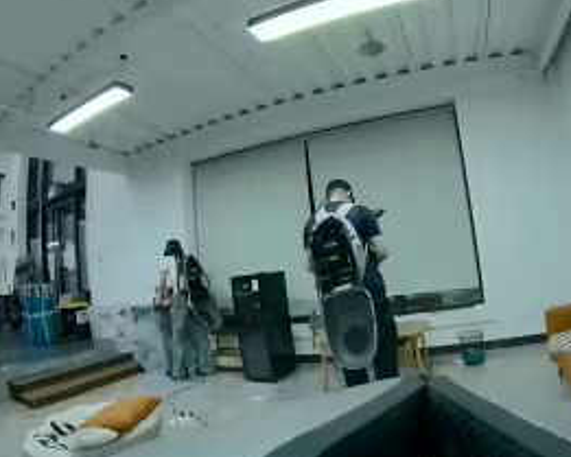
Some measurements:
Point (241, 1) is how far from the camera? -> around 2.15 metres
Find the distance between point (278, 256) and the camera. -> around 4.09 metres
Does point (523, 208) appear closer to the camera than point (287, 228) in this picture? Write 1 for yes and 0 for no. -> 1
How far away from the viewer does point (508, 79) sit? -> around 2.65 metres
For this image, determine the depth of point (539, 307). -> around 2.50 metres
Find the depth of point (278, 134). -> around 3.94 metres
Next, the distance between point (278, 256) and point (278, 134). -> around 1.44 metres
What's the distance between point (539, 307) and point (287, 228)? -> around 2.92 metres
